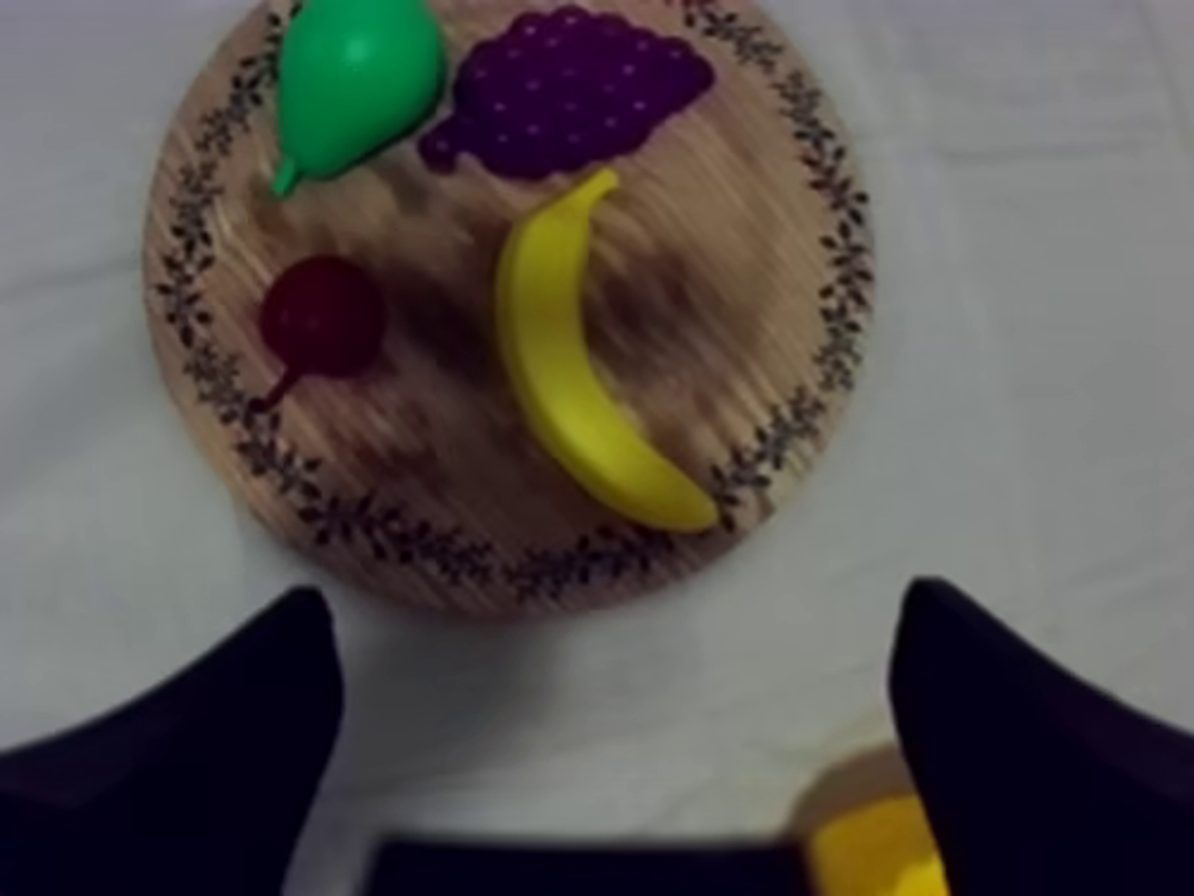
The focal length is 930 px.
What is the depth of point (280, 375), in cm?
33.6
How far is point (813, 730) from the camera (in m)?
0.393
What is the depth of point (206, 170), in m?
0.329
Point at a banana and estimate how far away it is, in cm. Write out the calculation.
Pixel: (580, 425)
Edges: (541, 208), (634, 520)
Size in the image = √((634 − 541)² + (520 − 208)²) = 326 px
Real size ≈ 12.4 cm
Distance = focal length × real size / size in the image = 930 × 12.4 / 326 = 35.4 cm
